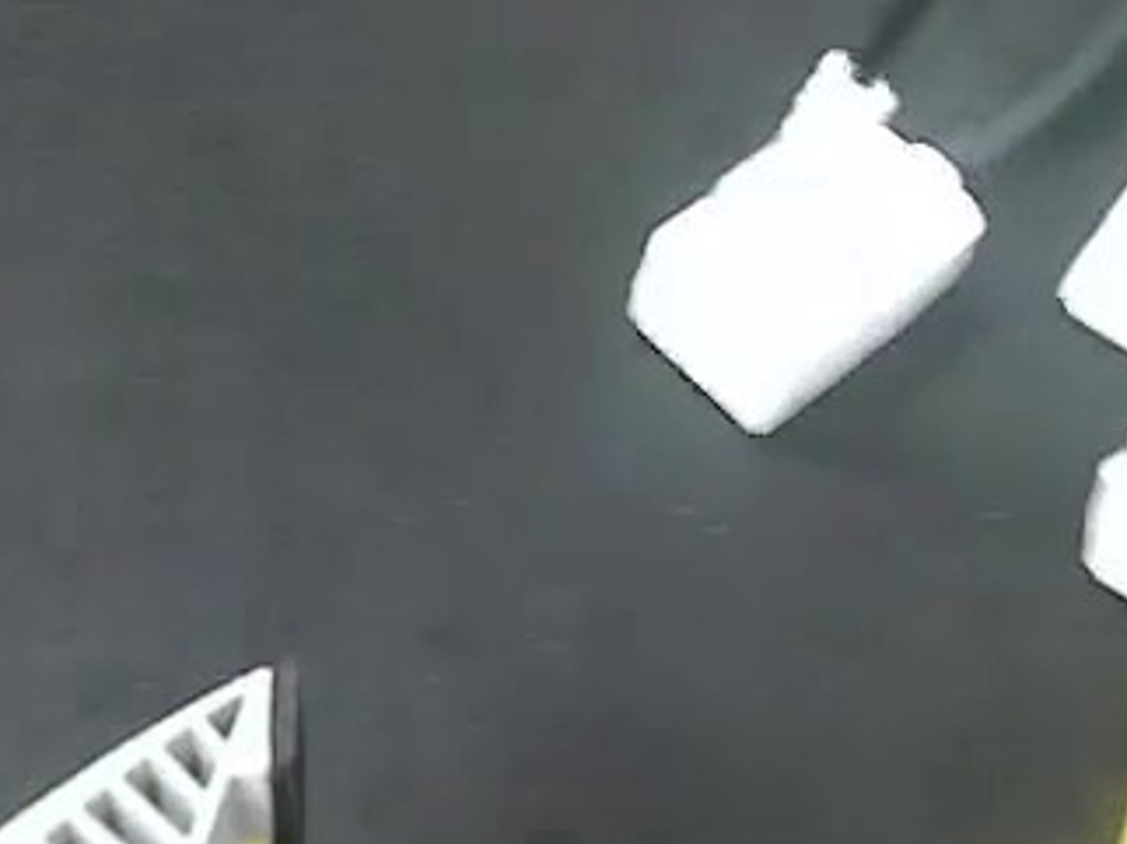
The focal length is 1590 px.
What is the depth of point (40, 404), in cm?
23.7
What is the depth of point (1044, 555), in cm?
23.4
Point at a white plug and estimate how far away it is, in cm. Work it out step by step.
Location: (820, 246)
Edges: (685, 373), (912, 146)
Apparent size = √((912 - 685)² + (373 - 146)²) = 321 px
Actual size ≈ 5.1 cm
Distance from the camera = focal length · actual size / apparent size = 1590 · 5.1 / 321 = 25.3 cm
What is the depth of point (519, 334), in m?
0.248
